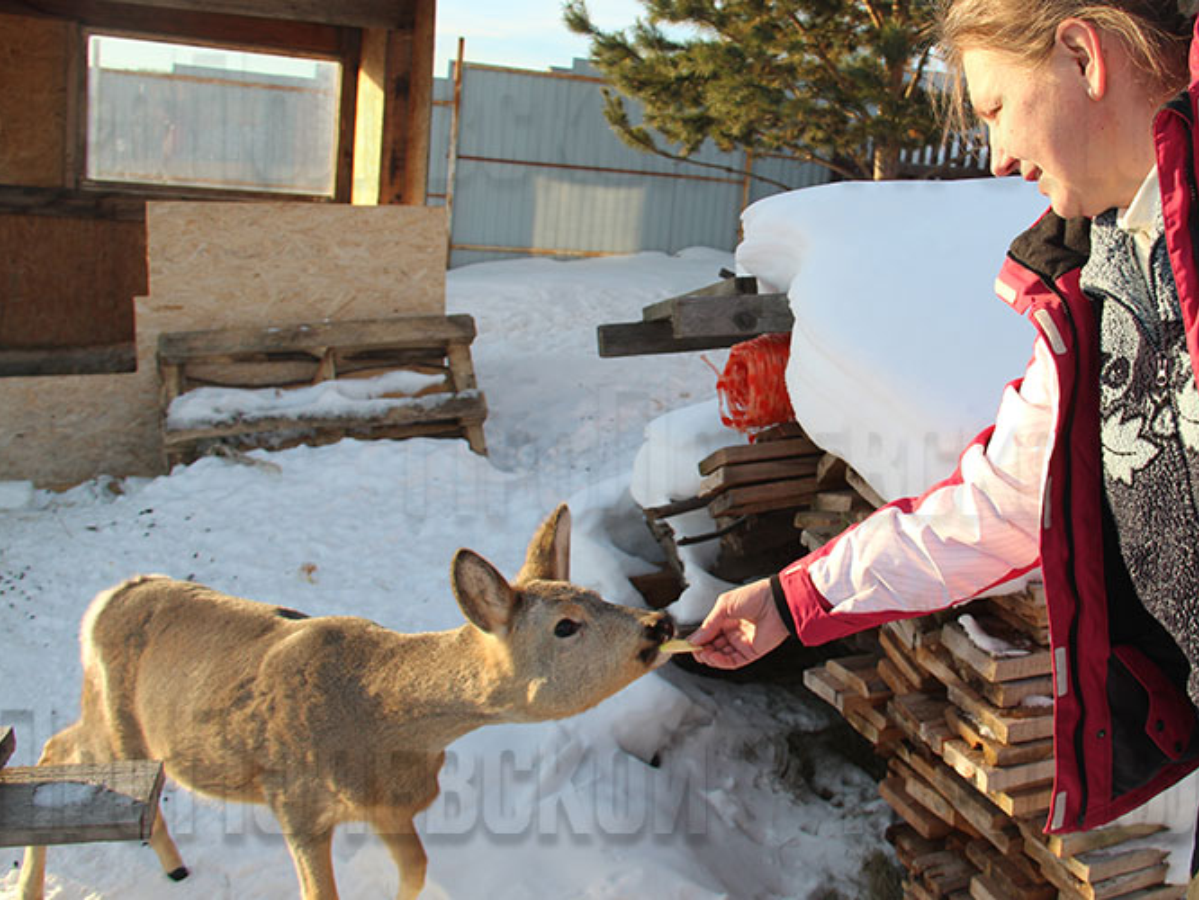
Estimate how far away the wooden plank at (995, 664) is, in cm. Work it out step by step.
Endpoints: (939, 641), (1051, 674)
Real span: about 37.5 cm
Apparent span = sqrt((1051 - 939)^2 + (674 - 641)^2) = 117 px
Focal length: about 1190 px
Distance = focal length * real span / apparent span = 1190 * 37.5 / 117 = 381.4 cm
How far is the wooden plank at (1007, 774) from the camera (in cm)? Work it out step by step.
Endpoints: (942, 756), (1052, 777)
Real span: about 35.7 cm
Apparent span = sqrt((1052 - 942)^2 + (777 - 756)^2) = 112 px
Distance = focal length * real span / apparent span = 1190 * 35.7 / 112 = 379.3 cm
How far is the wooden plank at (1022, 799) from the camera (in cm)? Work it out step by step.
Endpoints: (986, 796), (1051, 788)
Real span: about 20.5 cm
Apparent span = sqrt((1051 - 986)^2 + (796 - 788)^2) = 65 px
Distance = focal length * real span / apparent span = 1190 * 20.5 / 65 = 375.3 cm
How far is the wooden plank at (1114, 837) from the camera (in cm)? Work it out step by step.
Endpoints: (1048, 849), (1166, 827)
Real span: about 37.3 cm
Apparent span = sqrt((1166 - 1048)^2 + (849 - 827)^2) = 120 px
Distance = focal length * real span / apparent span = 1190 * 37.3 / 120 = 369.9 cm
